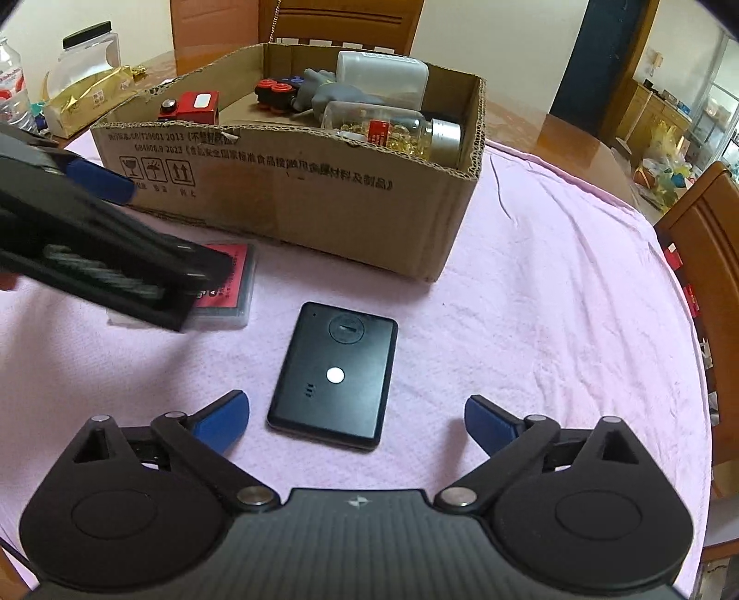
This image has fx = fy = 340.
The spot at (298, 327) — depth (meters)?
About 0.170 meters from the camera.
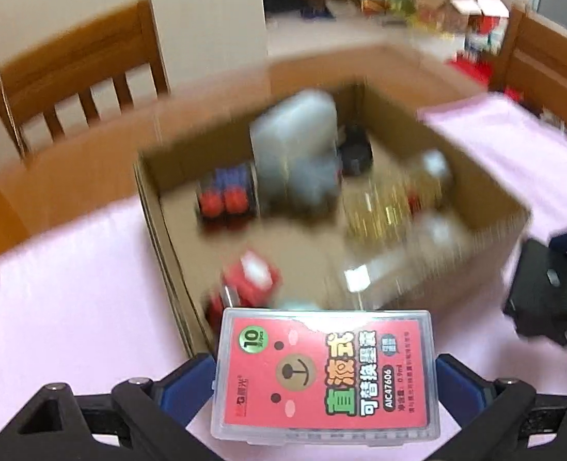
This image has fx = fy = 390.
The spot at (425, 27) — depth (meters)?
About 2.741 meters from the camera.
